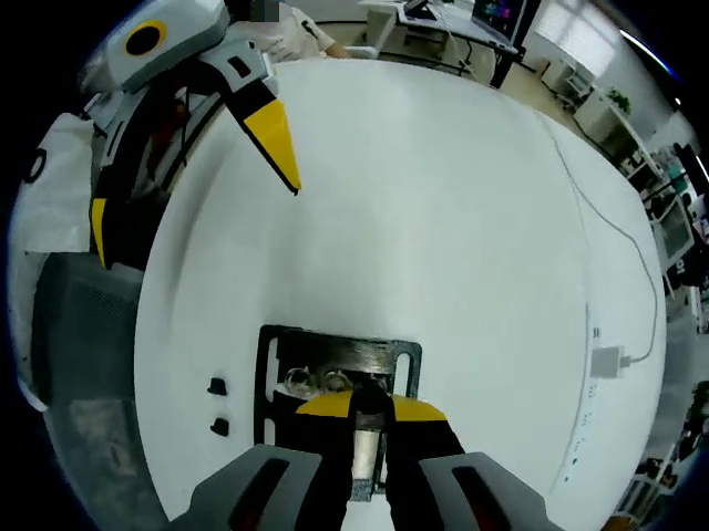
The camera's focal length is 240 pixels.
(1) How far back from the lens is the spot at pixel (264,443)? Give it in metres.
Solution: I'd estimate 0.159 m.
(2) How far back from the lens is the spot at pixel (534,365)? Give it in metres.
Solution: I'd estimate 0.193 m.
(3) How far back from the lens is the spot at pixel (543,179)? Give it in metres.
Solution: I'd estimate 0.257 m.
